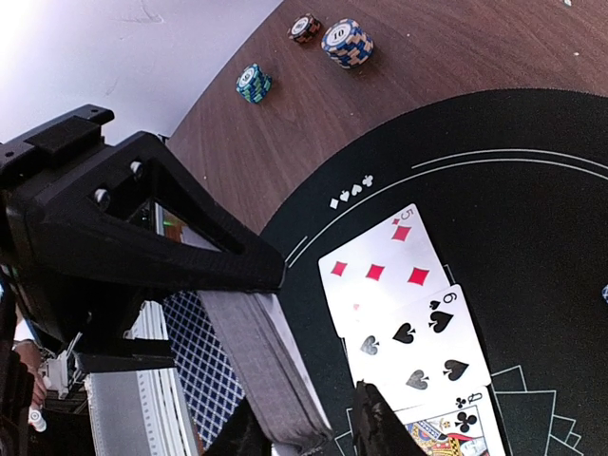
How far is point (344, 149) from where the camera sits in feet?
0.832

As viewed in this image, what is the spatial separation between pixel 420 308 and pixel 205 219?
13.5 centimetres

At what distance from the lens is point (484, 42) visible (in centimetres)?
19.0

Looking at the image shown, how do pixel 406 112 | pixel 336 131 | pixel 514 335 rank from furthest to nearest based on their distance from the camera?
1. pixel 336 131
2. pixel 406 112
3. pixel 514 335

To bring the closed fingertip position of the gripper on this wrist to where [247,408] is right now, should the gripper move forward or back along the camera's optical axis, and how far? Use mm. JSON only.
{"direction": "back", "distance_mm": 19}

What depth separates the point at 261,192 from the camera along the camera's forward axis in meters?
0.316

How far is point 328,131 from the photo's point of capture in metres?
0.275

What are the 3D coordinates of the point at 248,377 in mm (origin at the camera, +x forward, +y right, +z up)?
(72, -15, -37)

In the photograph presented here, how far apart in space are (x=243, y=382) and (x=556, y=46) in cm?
25.8

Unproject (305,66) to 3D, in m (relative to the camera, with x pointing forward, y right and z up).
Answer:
(0.324, -0.003, 0.173)

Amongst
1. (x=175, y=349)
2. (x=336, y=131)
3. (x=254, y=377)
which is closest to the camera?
(x=254, y=377)

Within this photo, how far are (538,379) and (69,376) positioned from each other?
1121 mm

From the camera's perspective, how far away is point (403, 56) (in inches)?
9.40

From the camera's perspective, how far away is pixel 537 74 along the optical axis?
16.0 cm

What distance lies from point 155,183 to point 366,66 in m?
0.226

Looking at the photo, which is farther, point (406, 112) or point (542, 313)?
point (406, 112)

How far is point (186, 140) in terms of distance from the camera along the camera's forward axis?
488 mm

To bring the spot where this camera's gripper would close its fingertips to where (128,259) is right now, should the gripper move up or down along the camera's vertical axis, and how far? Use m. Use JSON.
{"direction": "up", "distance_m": 0.045}

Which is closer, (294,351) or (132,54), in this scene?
(294,351)

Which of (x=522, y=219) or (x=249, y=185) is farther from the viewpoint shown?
(x=249, y=185)

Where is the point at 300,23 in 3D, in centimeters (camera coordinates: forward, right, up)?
(33.3, -0.9, 24.1)

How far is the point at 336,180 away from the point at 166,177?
0.160 metres

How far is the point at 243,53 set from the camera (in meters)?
0.440

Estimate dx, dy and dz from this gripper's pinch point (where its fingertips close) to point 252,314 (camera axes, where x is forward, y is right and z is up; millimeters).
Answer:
(-3, -18, 29)

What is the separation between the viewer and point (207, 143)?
0.429 meters

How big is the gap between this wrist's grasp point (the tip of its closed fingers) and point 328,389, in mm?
131

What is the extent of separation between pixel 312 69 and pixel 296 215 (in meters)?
0.163
